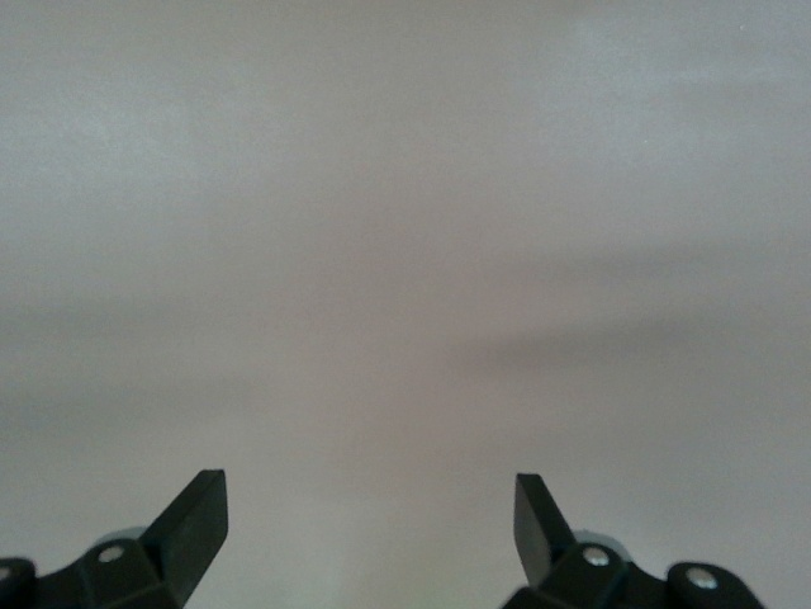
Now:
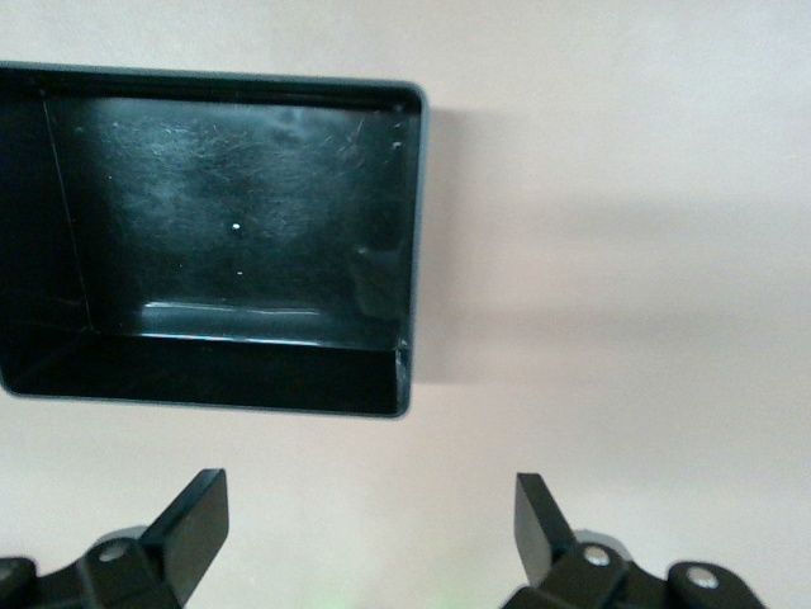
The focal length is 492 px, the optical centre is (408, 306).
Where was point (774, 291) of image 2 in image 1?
[663, 257]
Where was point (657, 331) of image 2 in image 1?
[566, 308]
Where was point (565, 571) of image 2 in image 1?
on the gripper
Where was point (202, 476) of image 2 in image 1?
on the gripper
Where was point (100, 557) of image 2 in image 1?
on the gripper
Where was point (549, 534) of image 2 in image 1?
on the gripper
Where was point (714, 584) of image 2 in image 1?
on the gripper
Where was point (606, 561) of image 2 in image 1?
on the gripper
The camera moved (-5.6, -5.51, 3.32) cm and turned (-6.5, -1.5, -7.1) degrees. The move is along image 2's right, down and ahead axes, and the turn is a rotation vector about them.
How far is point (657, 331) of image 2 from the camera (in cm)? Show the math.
Same point in image 1: (566, 308)
Lens distortion: small
Corrected for the turn = (566, 308) rotated by (6.5, 1.5, 7.1) degrees = (583, 273)
Disparity in x = 583 - 657 = -74 px
Pixels from centre = 583 - 408 = 175 px
Depth = (focal length * move right - pixels from centre * move ahead) / disparity = (492 * (-5.6) - 175 * 3.32) / (-74) = (-2755.2 - 581) / (-74) = -3336.2 / (-74) = 45.1 cm
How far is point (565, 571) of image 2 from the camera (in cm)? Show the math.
Same point in image 1: it moves with the camera, so can't triangulate
Estimated depth ≈ 10.1 cm
